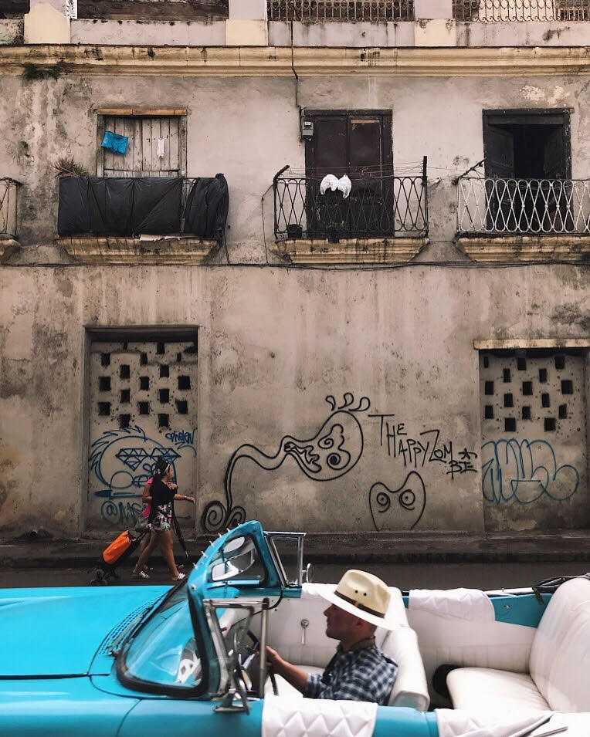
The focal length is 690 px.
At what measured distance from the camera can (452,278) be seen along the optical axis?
38.8ft

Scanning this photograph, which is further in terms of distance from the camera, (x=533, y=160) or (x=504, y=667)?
(x=533, y=160)

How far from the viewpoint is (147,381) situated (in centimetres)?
1196

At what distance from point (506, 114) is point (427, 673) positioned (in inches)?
420

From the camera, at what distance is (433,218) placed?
468 inches

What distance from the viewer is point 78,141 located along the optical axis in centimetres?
1187

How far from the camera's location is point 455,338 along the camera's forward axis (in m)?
11.8

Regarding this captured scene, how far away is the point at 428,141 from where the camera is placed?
12.0 m

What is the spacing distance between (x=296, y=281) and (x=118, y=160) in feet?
12.3

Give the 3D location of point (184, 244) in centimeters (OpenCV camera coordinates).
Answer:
(-182, -206, 1138)

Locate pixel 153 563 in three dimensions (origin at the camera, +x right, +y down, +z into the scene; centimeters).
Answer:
(-201, 278, 977)

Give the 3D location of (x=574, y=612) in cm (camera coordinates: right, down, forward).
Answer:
(144, 126, 354)

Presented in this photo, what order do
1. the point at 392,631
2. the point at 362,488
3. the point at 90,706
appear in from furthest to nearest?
the point at 362,488 > the point at 392,631 > the point at 90,706

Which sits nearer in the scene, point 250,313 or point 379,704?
point 379,704

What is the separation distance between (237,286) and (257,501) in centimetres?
364

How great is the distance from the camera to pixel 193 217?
11391 millimetres

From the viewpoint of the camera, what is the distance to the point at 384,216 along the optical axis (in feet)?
38.4

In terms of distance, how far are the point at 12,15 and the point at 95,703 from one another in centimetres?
1365

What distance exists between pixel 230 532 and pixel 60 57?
1092 cm

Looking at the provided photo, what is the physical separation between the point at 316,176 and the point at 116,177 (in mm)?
3374

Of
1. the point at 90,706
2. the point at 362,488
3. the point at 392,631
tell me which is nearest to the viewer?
the point at 90,706

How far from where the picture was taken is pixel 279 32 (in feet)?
39.0

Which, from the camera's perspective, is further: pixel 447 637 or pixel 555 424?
pixel 555 424
